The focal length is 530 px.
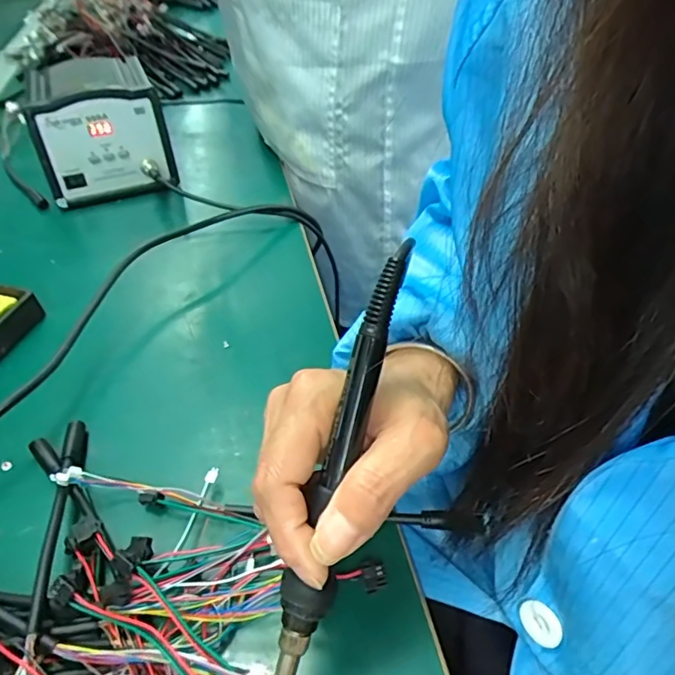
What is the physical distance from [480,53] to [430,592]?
0.277 m

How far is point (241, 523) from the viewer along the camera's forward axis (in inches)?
11.52

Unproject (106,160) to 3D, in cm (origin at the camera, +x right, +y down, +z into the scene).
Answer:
(-24.7, -18.9, 56.9)

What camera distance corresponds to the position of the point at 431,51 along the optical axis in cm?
48.9

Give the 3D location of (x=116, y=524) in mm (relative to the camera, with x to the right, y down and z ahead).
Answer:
(-128, 109, 309)

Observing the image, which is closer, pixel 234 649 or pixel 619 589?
pixel 619 589

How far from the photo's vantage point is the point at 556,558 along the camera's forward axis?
202 millimetres

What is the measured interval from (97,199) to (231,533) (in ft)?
1.450

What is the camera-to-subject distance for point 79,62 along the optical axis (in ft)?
1.996

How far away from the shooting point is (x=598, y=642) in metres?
0.197

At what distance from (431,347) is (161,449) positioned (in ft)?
0.606

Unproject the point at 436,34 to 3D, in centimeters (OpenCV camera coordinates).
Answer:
(8.9, -27.4, 48.0)

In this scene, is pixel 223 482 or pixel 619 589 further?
pixel 223 482

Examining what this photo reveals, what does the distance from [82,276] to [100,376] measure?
159 millimetres

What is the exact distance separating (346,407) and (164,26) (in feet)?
3.253

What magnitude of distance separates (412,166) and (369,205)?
2.38 inches

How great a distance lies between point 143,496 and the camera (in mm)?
305

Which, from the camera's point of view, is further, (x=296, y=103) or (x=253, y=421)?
(x=296, y=103)

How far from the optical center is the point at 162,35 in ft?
3.062

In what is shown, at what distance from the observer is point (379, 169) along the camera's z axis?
0.557 m

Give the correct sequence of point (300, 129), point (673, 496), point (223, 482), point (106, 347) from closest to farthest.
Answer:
point (673, 496)
point (223, 482)
point (106, 347)
point (300, 129)

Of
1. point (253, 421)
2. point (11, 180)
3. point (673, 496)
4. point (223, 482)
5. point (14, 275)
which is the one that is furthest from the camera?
point (11, 180)

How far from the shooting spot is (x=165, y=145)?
0.582 meters
